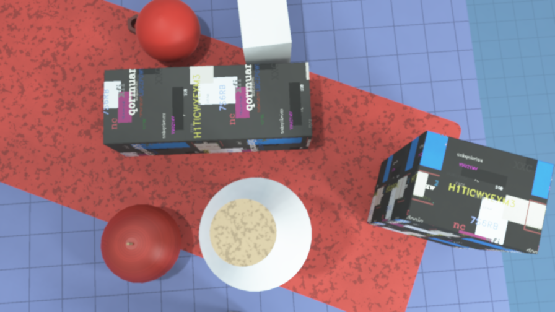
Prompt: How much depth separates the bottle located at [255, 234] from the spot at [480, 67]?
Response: 119.0 cm

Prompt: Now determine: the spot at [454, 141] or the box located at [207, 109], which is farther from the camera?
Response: the box located at [207, 109]

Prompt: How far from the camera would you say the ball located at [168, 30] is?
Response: 48.5 cm

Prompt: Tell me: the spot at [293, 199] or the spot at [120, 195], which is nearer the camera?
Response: the spot at [293, 199]

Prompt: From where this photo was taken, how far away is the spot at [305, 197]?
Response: 52.2 cm

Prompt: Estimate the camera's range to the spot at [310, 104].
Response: 46.3 cm

